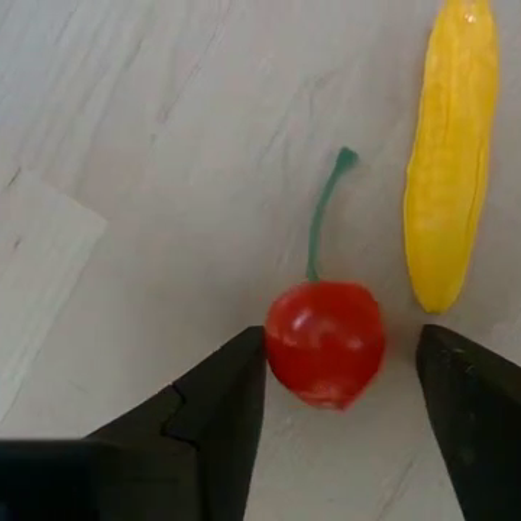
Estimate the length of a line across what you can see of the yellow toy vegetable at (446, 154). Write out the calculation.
Physical size ≈ 1.5 cm
Edge pixels: (413, 150), (486, 159)
Size in pixels = √((486 - 413)² + (159 - 150)²) = 74 px
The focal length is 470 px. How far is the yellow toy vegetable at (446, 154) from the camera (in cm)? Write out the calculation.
Distance from the camera = focal length · physical size / size in pixels = 470 · 1.5 / 74 = 9.5 cm
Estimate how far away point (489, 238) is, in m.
0.101
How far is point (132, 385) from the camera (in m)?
0.106
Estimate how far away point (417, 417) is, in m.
0.090
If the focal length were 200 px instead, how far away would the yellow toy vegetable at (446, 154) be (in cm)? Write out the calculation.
Distance from the camera = focal length · physical size / size in pixels = 200 · 1.5 / 74 = 4.1 cm
